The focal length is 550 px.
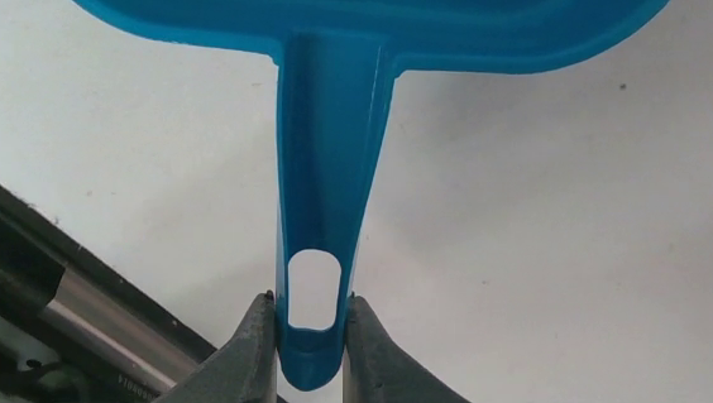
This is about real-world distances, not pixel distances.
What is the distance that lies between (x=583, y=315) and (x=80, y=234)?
216 millimetres

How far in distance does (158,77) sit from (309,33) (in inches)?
3.24

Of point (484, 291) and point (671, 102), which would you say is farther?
point (484, 291)

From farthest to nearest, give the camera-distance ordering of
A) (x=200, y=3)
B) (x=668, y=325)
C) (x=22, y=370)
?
1. (x=668, y=325)
2. (x=22, y=370)
3. (x=200, y=3)

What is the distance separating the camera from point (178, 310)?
0.222 m

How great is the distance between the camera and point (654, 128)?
0.194m

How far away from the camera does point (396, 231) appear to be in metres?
0.210

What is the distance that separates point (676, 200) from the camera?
214mm

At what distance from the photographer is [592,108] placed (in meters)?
0.187

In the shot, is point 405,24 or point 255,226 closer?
point 405,24

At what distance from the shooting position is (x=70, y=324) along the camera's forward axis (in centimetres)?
21.7

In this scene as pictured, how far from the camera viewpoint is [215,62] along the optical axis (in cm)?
16.3

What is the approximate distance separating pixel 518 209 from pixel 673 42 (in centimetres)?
7.1

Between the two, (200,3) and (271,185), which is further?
(271,185)

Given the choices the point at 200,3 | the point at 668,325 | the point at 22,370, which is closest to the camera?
the point at 200,3

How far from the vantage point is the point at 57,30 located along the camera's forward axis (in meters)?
0.152

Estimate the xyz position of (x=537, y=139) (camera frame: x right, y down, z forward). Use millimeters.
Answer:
(61, -21, 192)

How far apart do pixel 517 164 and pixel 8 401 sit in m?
0.245

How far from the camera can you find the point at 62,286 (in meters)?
0.213

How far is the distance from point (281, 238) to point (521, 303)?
159mm

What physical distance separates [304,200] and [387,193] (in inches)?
3.58

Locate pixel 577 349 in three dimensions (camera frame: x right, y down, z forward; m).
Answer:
(0.106, 0.072, 0.265)

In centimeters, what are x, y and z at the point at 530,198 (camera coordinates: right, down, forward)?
(6.4, -0.1, 20.7)
